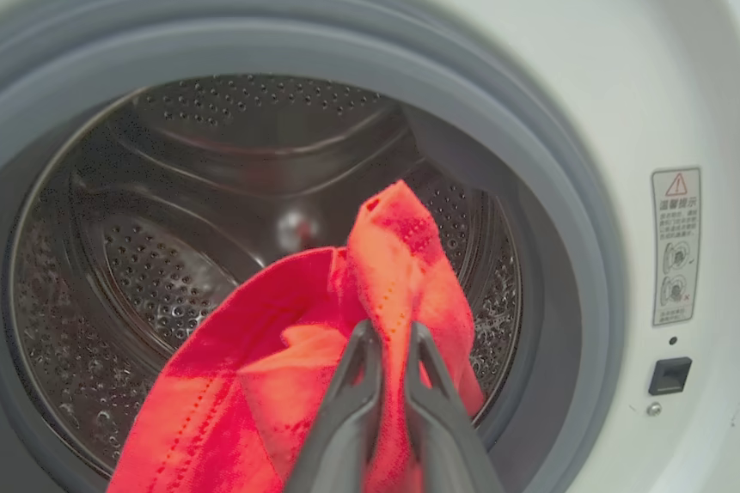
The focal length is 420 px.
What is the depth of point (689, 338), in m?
0.184
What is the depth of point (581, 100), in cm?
14.6
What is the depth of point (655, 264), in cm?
17.2
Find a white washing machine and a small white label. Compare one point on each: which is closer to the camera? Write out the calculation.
White washing machine: pixel (416, 83), depth: about 13.6 cm
Small white label: pixel (675, 184), depth: about 16.3 cm
Depths: 13.6 < 16.3
Closer to the camera: white washing machine
